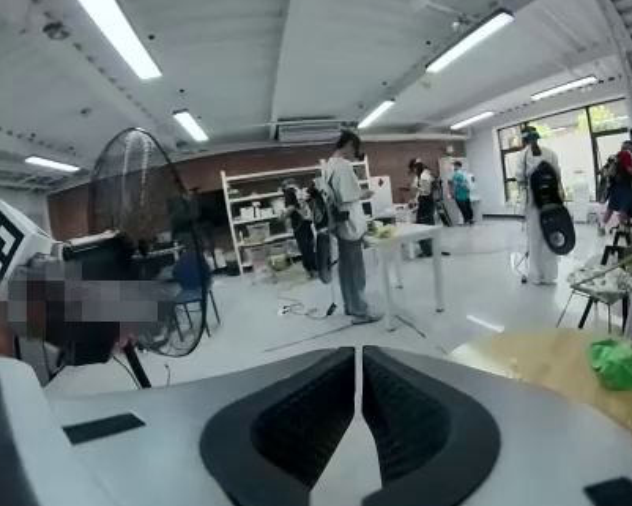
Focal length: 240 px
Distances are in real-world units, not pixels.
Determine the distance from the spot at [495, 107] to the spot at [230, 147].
about 5.68 m
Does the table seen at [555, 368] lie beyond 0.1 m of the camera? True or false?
true
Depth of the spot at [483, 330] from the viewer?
about 1.51 m
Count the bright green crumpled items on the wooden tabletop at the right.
Just one
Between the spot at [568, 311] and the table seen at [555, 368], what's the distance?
about 1.82 m
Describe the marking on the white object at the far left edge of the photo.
It has a black-and-white geometric marking with thick, angular lines.
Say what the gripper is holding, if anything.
The gripper isn't holding anything.
